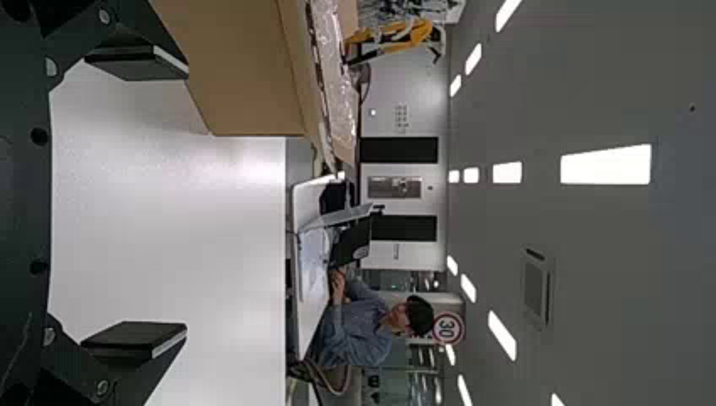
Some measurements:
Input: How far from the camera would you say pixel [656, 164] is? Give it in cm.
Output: 233.7
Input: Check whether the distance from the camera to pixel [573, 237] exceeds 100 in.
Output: Yes
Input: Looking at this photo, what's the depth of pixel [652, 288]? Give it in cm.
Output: 237.3
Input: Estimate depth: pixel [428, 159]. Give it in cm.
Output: 969.7
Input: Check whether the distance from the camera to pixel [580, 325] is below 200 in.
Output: Yes
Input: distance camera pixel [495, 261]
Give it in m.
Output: 5.707
